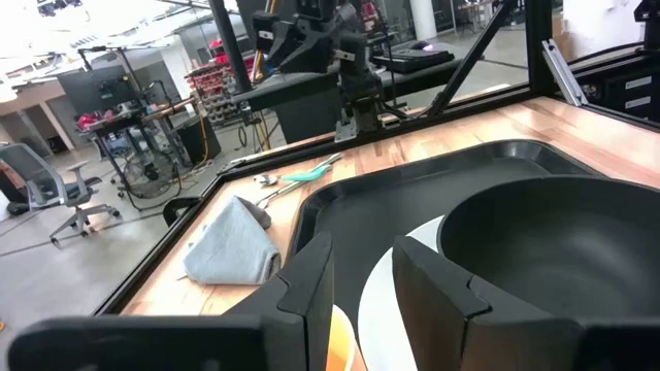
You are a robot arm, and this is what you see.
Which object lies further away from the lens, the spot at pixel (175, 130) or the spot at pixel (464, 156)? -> The spot at pixel (175, 130).
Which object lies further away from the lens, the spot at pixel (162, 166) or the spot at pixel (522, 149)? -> The spot at pixel (162, 166).
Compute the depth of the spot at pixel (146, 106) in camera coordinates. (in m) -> ~3.69 m.
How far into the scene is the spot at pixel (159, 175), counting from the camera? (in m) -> ~3.66 m.
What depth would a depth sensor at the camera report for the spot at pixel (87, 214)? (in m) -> ~3.44 m.
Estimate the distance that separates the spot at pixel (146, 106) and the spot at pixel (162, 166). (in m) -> ~0.69 m.
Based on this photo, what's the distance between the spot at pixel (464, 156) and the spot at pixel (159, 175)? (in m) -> ~3.79 m.
